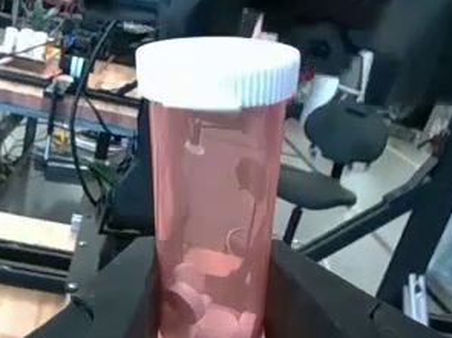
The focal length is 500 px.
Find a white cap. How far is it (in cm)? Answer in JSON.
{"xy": [204, 74], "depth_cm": 7.4}
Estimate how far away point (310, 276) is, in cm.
8.5
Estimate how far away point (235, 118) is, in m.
0.077
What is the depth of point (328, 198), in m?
2.148
